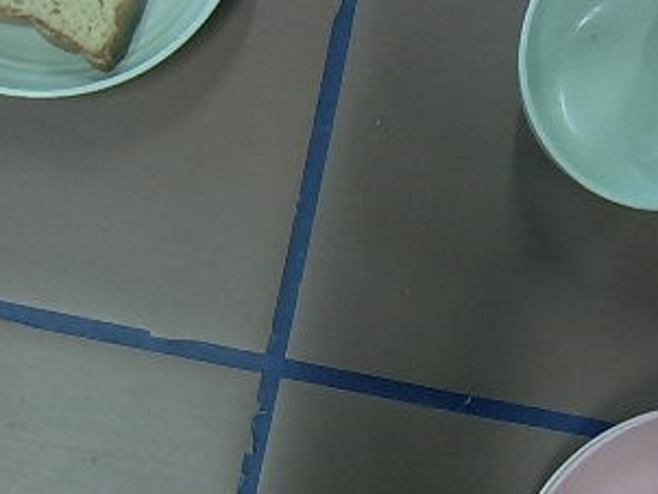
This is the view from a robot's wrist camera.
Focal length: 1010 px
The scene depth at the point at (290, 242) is 51.0 centimetres.
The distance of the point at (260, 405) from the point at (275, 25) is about 19.0 centimetres.
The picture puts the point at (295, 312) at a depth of 50.9 centimetres.
